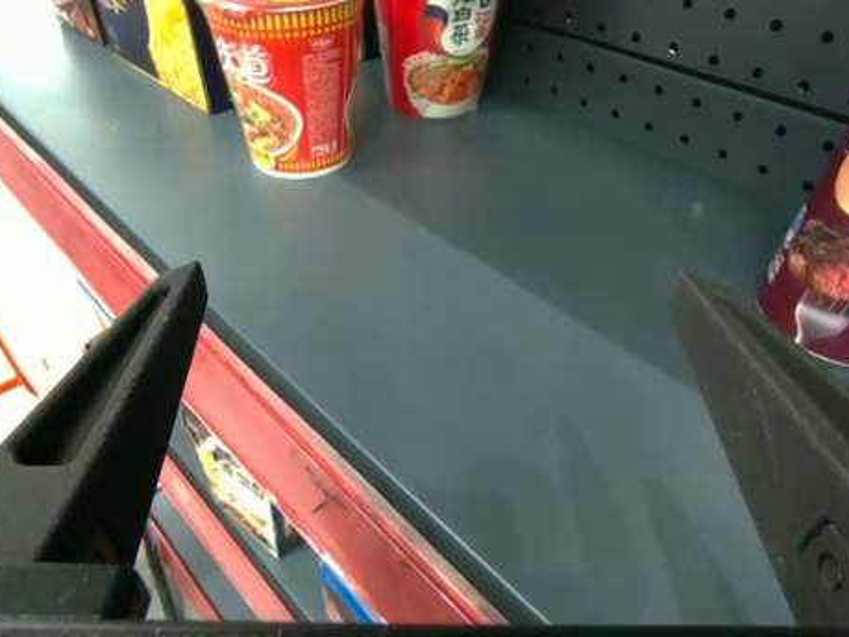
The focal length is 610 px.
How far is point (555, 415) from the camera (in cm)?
27.0
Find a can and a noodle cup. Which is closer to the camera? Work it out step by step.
Can: pixel (435, 4), depth: about 40.6 cm
Noodle cup: pixel (283, 17), depth: about 32.6 cm
Comparison: 32.6 < 40.6
Closer: noodle cup
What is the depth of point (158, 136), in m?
0.438
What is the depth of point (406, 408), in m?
0.276
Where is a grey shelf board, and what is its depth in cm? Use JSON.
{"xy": [441, 282], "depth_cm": 32.8}
